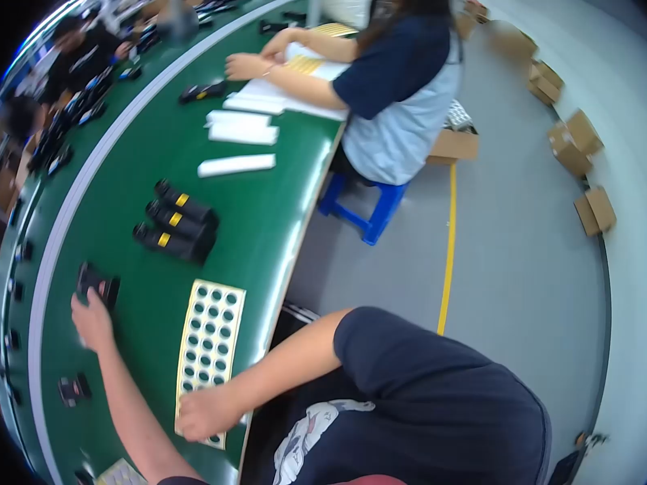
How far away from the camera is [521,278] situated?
1.147 metres

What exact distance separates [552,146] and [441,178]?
176.9cm

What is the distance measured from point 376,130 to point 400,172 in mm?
166

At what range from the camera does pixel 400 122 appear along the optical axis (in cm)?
60.4

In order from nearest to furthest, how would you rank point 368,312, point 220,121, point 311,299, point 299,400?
point 368,312 → point 299,400 → point 220,121 → point 311,299

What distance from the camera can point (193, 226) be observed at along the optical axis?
0.399m

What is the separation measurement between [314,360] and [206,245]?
279mm

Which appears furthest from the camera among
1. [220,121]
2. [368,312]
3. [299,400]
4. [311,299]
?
[311,299]

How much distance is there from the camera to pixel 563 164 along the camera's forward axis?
5.541ft

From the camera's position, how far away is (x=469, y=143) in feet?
4.989

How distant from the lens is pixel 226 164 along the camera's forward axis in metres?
0.486

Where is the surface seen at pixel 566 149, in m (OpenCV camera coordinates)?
(2.600, -1.066, 1.556)

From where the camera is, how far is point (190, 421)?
0.899ft

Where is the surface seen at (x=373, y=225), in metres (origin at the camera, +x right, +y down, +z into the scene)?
(0.233, -0.081, 1.137)

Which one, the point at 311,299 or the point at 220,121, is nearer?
the point at 220,121

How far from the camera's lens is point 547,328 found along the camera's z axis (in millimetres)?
997

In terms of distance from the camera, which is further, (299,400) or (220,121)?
(220,121)

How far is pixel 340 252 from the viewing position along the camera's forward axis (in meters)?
1.243

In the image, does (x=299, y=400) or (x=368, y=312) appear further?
(x=299, y=400)

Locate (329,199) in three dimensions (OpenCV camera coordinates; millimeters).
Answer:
(30, -215, 1222)

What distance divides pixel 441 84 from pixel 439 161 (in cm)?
122.3

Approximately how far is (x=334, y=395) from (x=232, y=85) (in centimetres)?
86.2

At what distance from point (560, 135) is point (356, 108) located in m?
2.667
